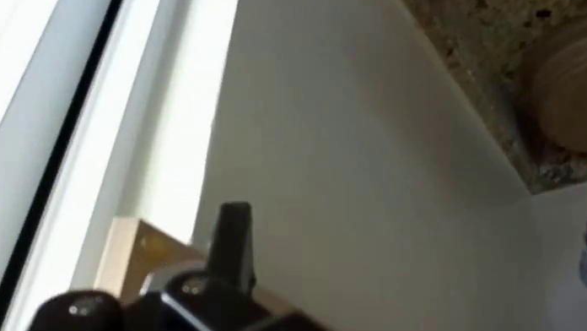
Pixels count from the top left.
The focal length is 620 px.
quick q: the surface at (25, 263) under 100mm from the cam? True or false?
false
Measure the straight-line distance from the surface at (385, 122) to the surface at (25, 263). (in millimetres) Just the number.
286
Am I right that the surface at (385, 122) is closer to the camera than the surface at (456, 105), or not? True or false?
true
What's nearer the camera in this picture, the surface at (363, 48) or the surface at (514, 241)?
surface at (363, 48)
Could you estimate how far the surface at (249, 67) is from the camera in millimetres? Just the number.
345
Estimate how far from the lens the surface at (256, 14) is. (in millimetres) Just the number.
369
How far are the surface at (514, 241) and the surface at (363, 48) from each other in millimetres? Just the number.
356
